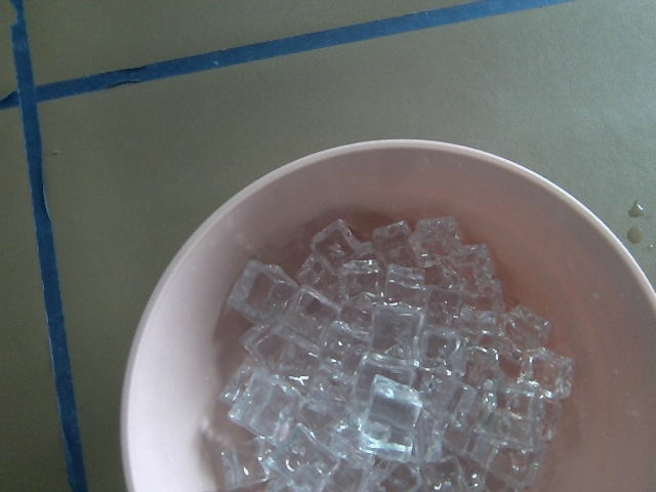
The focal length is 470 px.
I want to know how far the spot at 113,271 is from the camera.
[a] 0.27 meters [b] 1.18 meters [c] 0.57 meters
[a] 0.27 meters
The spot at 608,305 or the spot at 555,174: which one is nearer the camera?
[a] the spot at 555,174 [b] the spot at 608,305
[b] the spot at 608,305
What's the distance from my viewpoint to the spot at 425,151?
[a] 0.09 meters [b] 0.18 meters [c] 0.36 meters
[b] 0.18 meters
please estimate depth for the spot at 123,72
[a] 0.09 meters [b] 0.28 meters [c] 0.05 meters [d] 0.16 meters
[b] 0.28 meters
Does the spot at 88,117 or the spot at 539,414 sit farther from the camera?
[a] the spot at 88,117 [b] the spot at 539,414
[a] the spot at 88,117
